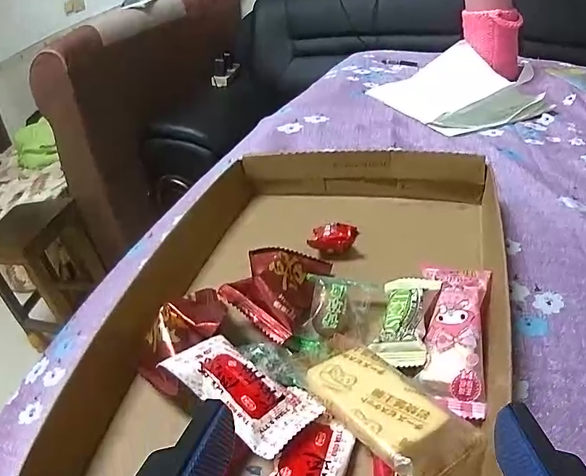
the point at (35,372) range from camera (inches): 10
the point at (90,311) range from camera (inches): 12
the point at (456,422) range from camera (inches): 6
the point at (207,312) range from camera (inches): 9
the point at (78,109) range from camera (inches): 45
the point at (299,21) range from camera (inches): 61
